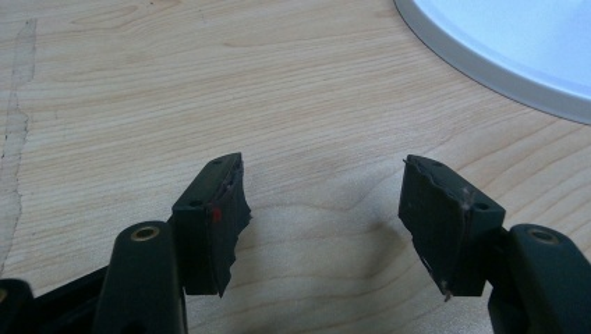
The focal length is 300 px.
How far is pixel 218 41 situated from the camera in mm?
166

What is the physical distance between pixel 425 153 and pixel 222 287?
97 millimetres

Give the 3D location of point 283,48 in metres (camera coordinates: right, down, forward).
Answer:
(-0.007, -0.064, 0.163)

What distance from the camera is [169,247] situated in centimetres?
6.1

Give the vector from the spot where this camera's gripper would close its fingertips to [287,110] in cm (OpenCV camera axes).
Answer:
(-1.3, -3.4, 2.6)

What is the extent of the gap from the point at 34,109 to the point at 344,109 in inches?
5.64

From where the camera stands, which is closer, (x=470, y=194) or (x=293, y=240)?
(x=470, y=194)

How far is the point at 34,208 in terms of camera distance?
0.114m

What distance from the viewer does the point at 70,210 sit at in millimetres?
113

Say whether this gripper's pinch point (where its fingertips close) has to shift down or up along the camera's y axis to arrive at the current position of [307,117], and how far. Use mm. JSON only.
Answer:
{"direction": "up", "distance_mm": 30}

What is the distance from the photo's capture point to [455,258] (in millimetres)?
70

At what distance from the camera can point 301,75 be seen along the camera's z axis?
5.98 inches

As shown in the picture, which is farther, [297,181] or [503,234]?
[297,181]

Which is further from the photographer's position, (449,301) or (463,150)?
(463,150)

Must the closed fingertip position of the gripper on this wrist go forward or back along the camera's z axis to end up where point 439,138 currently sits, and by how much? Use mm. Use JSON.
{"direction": "forward", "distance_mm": 19}

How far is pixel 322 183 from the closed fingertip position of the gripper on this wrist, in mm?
7

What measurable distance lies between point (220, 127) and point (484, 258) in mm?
107

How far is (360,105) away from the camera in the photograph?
5.59 inches

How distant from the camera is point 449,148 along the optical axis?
130 mm

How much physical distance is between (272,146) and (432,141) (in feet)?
0.228

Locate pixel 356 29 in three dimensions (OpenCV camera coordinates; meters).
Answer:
(0.035, -0.079, 0.173)

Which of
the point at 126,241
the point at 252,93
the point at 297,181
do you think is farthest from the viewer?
the point at 252,93

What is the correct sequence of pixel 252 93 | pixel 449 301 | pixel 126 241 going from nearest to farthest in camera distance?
pixel 126 241, pixel 449 301, pixel 252 93

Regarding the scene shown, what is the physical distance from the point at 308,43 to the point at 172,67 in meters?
0.073

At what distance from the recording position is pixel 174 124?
5.29 inches

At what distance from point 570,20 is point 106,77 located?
246mm

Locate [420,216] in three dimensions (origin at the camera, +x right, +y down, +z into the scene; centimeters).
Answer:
(3.5, 1.4, 8.5)
